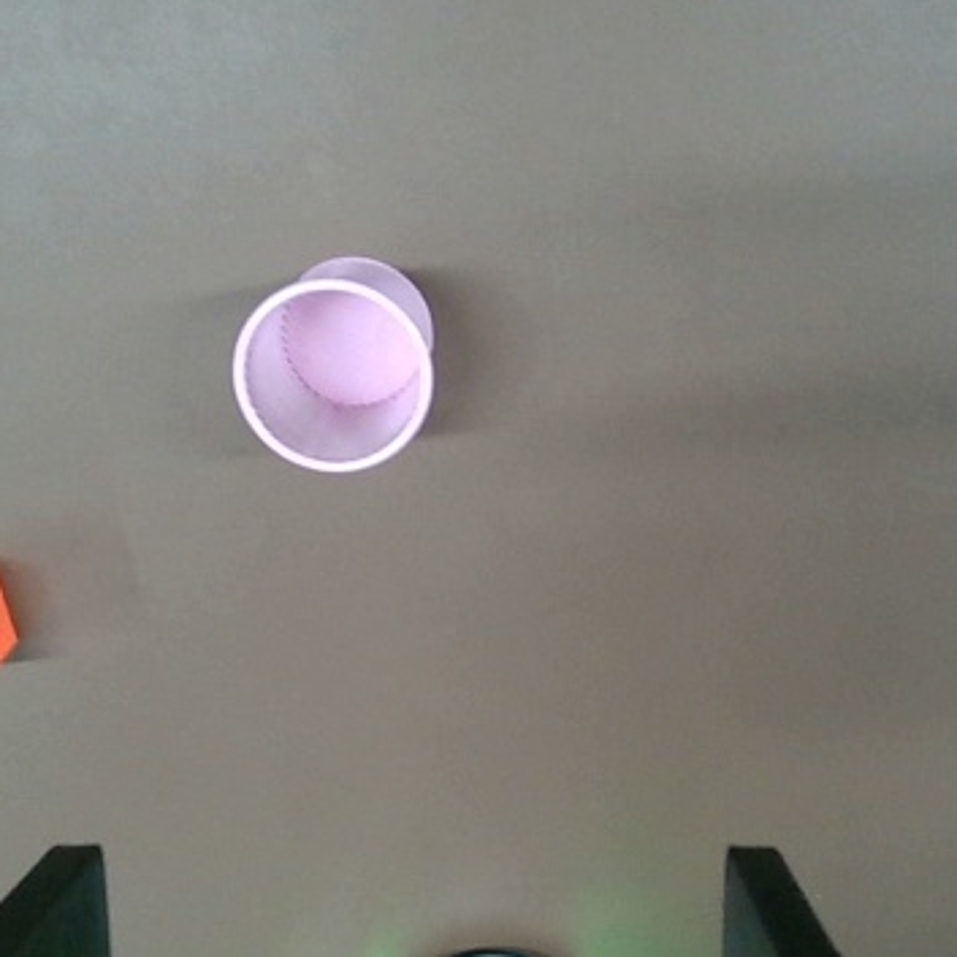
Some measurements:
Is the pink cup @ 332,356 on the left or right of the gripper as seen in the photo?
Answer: Left, I think.
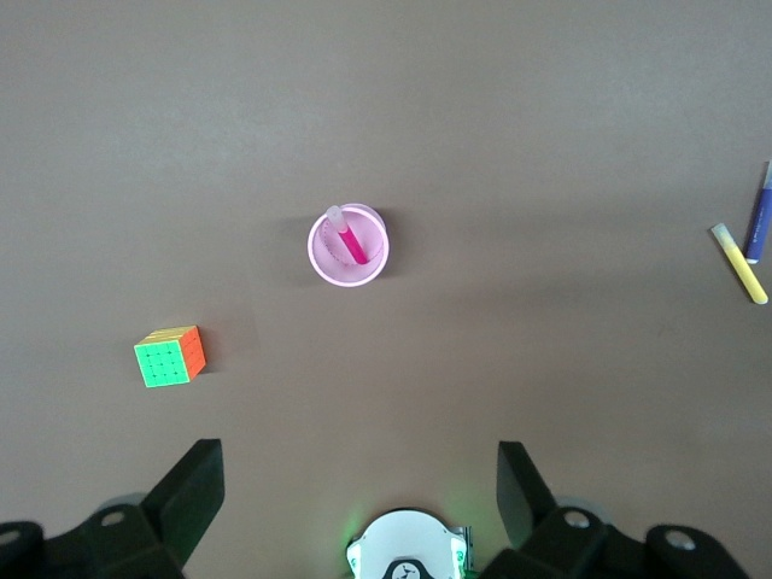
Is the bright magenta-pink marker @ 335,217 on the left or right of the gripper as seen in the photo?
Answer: Left, I think.
